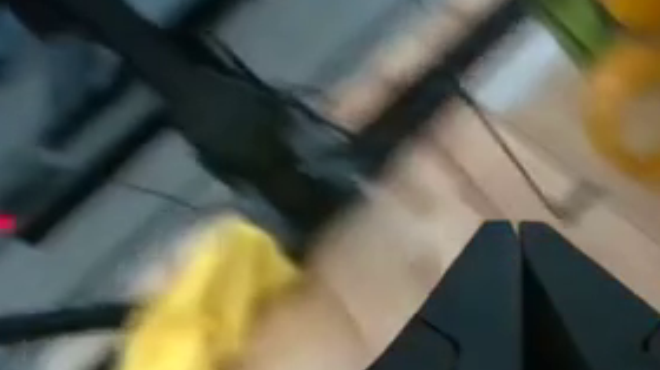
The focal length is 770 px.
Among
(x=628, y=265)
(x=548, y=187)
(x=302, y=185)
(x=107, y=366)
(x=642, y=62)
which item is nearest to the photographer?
(x=642, y=62)

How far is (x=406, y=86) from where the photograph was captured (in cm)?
82.0

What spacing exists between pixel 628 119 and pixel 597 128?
0.014m

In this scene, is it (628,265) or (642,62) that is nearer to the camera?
(642,62)

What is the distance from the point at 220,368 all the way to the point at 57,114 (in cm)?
64.4

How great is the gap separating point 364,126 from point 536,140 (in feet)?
1.317

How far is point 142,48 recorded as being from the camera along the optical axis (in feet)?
2.089

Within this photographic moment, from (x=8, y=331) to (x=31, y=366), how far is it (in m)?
0.166

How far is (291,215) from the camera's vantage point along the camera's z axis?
75.9 centimetres

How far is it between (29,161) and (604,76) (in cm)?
104.4

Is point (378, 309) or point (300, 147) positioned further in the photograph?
point (300, 147)

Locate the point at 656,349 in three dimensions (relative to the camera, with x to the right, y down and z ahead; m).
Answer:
(0.029, 0.015, 0.067)

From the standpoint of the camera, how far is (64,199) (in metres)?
1.120

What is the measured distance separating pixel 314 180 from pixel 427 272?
174 mm

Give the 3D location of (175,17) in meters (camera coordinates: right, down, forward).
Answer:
(-0.200, -0.223, 1.048)

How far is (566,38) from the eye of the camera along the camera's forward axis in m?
0.394

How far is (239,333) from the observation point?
2.413 ft

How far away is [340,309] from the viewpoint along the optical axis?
2.231 ft

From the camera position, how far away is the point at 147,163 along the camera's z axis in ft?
3.851

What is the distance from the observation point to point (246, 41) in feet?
12.193

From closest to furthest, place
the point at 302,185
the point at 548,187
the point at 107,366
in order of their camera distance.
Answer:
the point at 548,187
the point at 302,185
the point at 107,366

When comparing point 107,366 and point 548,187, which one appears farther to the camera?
point 107,366

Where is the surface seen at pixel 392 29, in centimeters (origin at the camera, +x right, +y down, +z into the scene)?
(23.8, -58.5, 285.9)
